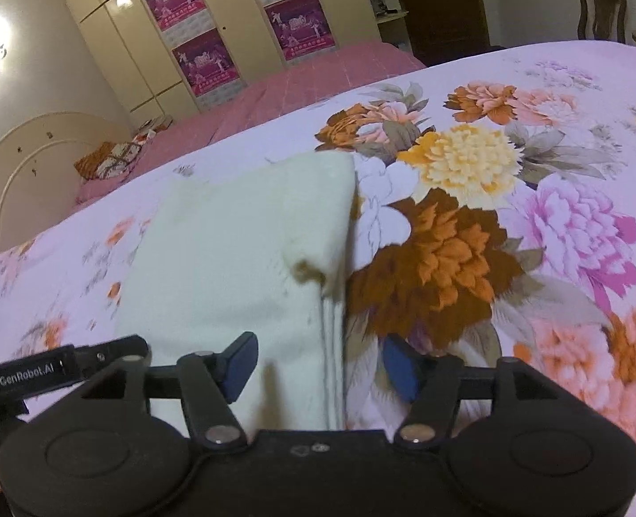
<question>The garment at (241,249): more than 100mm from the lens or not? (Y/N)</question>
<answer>Y.</answer>
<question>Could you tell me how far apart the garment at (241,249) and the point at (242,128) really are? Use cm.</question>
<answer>About 116.6cm.</answer>
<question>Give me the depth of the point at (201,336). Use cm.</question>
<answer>Close to 17.9cm.</answer>
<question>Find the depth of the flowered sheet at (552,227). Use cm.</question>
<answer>About 18.6cm.</answer>
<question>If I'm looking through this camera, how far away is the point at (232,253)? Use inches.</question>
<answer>The point at (232,253) sits about 8.9in away.</answer>
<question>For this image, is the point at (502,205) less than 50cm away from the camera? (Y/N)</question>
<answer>Y.</answer>
